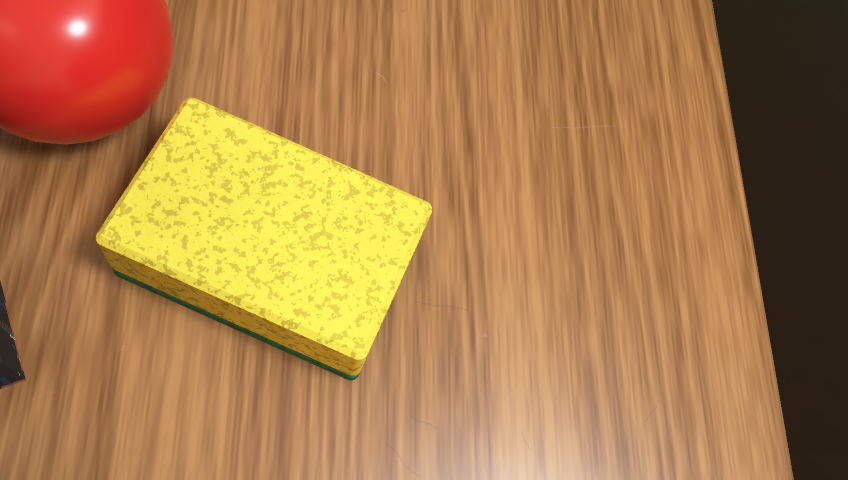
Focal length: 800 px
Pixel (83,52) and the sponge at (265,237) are 7.3 cm apart.
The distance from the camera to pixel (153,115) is 28.5 cm.
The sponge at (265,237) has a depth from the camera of 24.2 cm.
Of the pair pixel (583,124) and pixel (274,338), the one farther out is pixel (583,124).
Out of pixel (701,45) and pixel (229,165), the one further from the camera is pixel (701,45).
